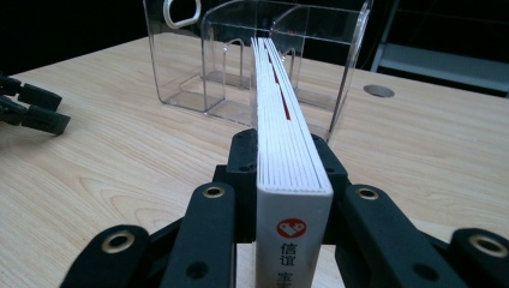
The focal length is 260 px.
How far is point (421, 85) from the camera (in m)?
0.45
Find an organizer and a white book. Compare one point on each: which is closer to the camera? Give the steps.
Organizer: at (216, 33), depth ~ 30.7 cm
White book: at (294, 198), depth ~ 6.7 cm
Depths: 6.7 < 30.7
Closer: white book
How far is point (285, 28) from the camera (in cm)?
28.5
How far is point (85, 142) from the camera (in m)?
0.29
